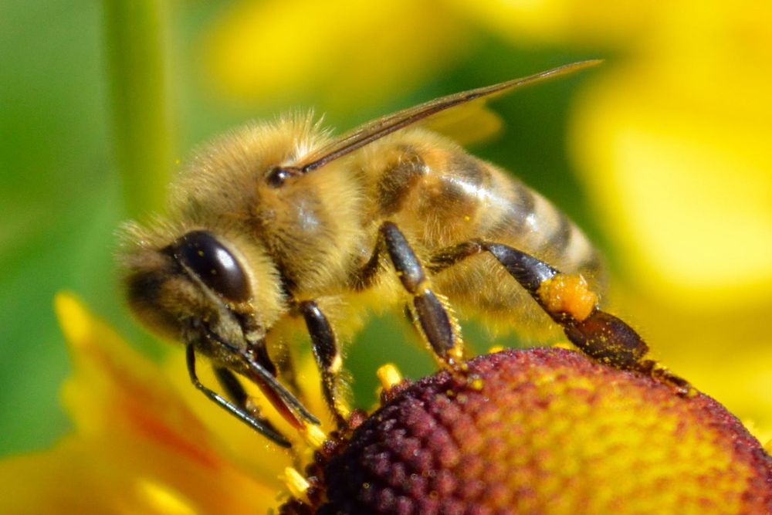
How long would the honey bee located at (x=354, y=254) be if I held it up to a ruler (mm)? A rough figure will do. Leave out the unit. 12
